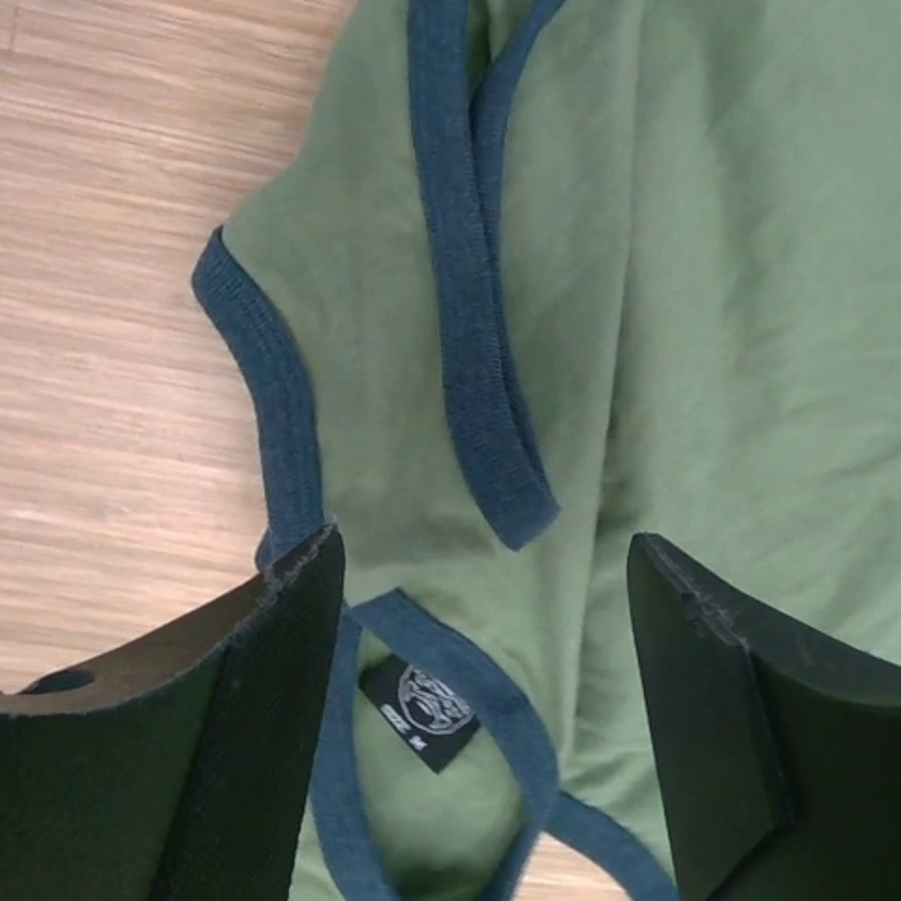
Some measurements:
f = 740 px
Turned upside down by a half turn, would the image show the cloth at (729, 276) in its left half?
yes

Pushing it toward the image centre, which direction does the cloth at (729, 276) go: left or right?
left

